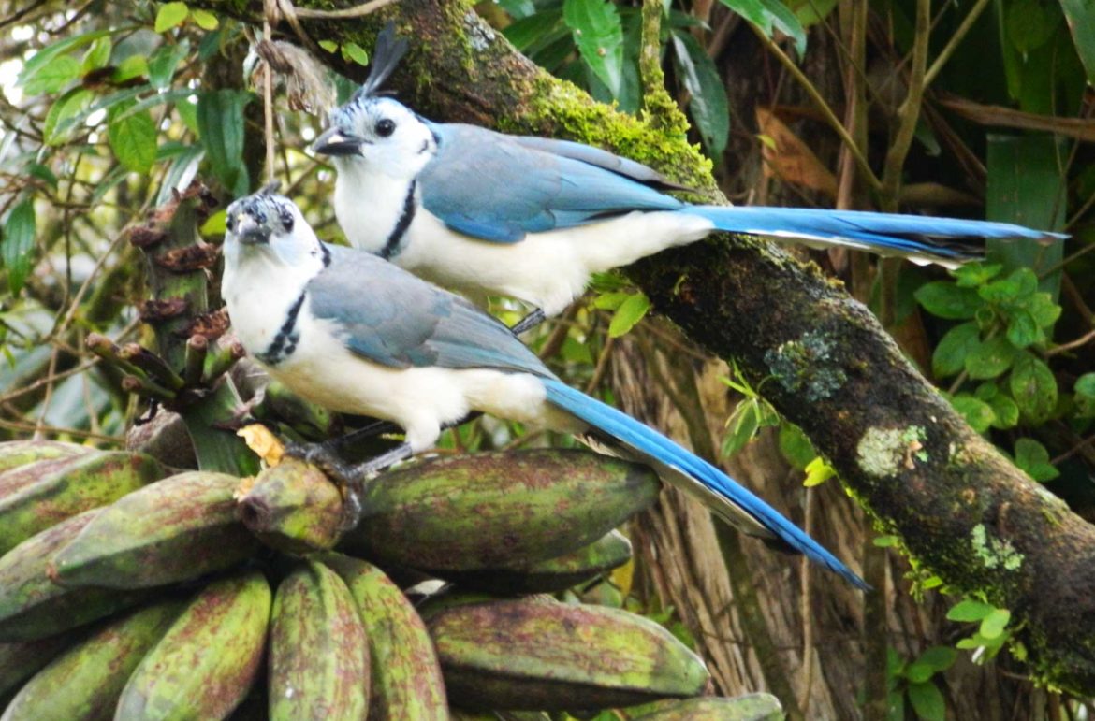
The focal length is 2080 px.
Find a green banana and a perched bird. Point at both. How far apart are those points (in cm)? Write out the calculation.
Green banana: pixel (497, 509), depth ≈ 111.1 cm
Perched bird: pixel (554, 203), depth ≈ 141.7 cm
Difference across the image ≈ 18.9 cm
Depth difference = 141.7 - 111.1 = 30.6 cm
Total distance = sqrt(difference across the image^2 + depth difference^2) = sqrt(18.9^2 + 30.6^2) = 36.0 cm
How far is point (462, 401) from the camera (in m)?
1.301
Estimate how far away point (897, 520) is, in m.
1.281
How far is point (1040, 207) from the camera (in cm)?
176.7
